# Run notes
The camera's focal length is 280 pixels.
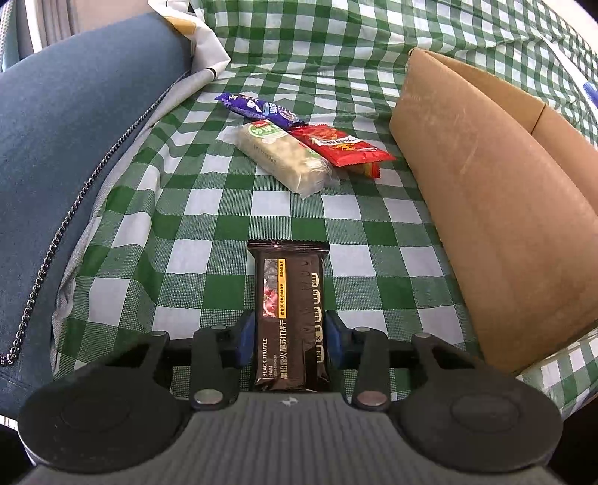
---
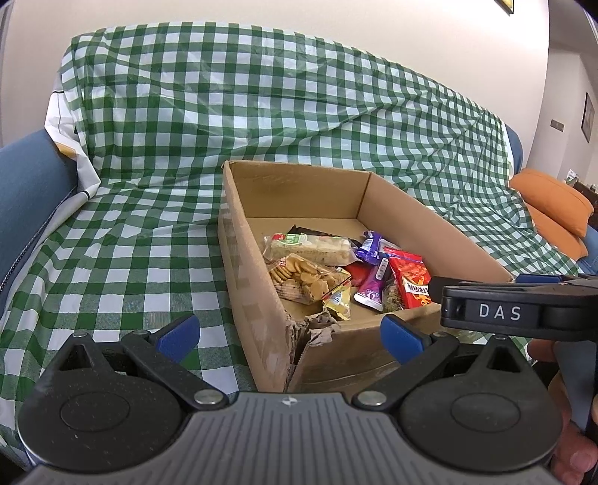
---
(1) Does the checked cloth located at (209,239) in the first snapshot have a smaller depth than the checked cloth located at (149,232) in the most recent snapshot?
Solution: yes
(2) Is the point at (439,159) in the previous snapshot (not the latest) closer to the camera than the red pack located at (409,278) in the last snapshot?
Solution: yes
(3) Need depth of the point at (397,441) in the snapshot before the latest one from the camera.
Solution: approx. 4.5 cm
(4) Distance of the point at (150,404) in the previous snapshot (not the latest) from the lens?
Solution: approx. 5.3 cm
